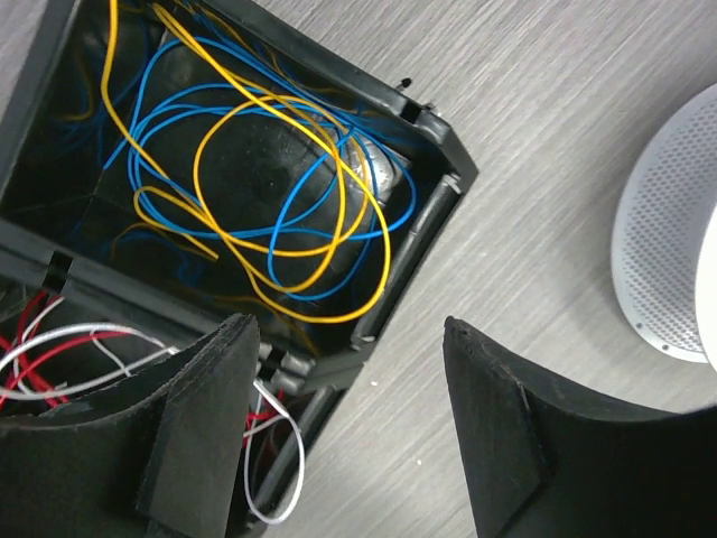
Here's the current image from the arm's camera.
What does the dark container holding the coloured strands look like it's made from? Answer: It looks like it's made of black plastic.
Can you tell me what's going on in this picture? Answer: A gripper with two dark fingers is above black bins holding coloured wires or cords, on a greyish wood-grain surface with a white perforated object to the right.
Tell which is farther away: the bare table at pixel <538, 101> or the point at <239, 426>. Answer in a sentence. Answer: The bare table at pixel <538, 101> sits farther back.
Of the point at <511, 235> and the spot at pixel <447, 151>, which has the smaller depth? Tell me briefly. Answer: Closer: the spot at pixel <447, 151>
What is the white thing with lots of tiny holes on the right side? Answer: It's a rounded white object with a perforated, mesh-like surface, only partly in view.
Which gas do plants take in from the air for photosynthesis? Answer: Carbon dioxide
